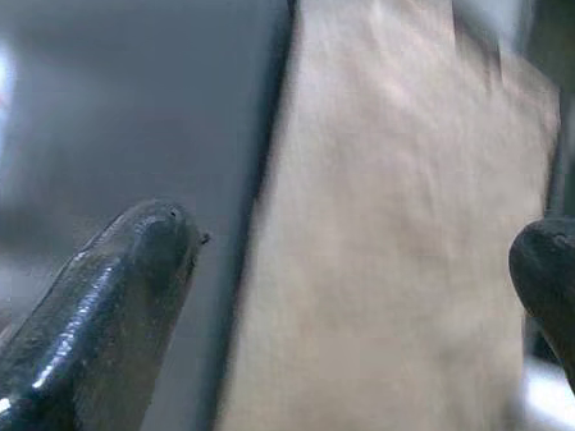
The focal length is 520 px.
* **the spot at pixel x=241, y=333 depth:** 26 cm.
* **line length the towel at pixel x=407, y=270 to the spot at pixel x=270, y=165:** 11 cm.
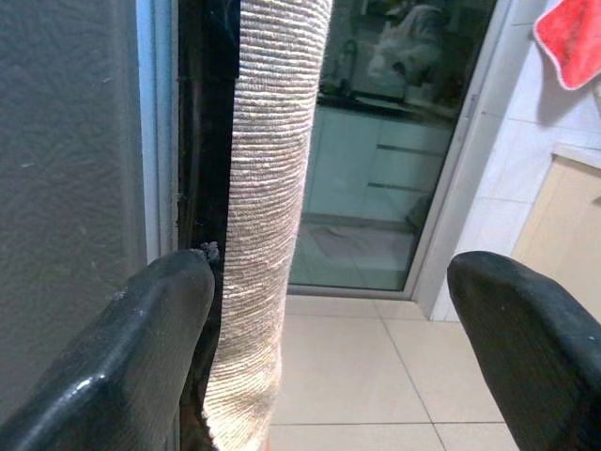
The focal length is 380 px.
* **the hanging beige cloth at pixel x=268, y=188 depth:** 10 cm.
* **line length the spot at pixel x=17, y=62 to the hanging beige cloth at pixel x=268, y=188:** 7 cm.
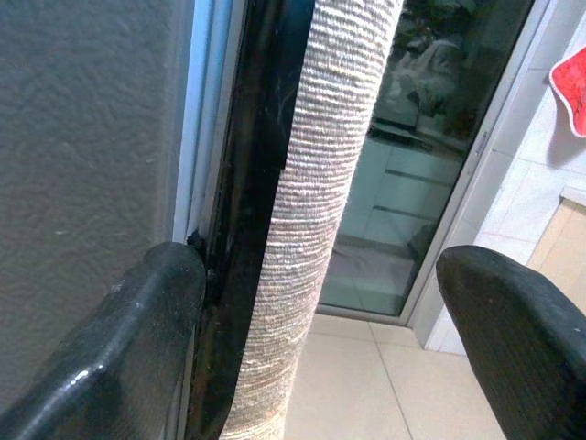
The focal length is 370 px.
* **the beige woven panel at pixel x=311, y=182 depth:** 9 cm.
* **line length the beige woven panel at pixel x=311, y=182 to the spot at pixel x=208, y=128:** 3 cm.
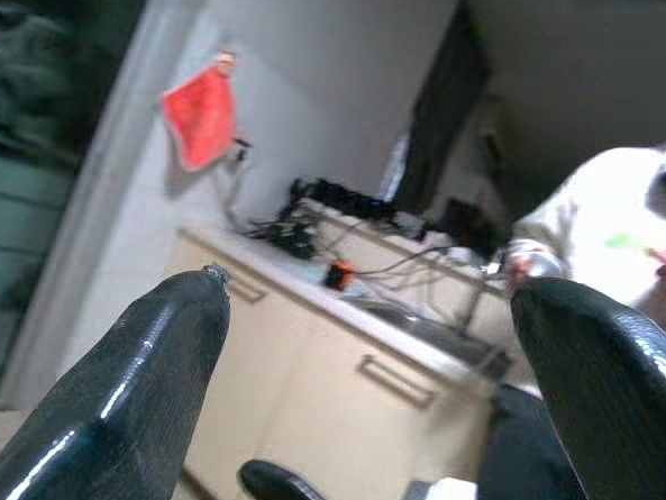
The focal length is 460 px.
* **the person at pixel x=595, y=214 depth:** 92 cm.
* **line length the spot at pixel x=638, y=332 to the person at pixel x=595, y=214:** 98 cm.
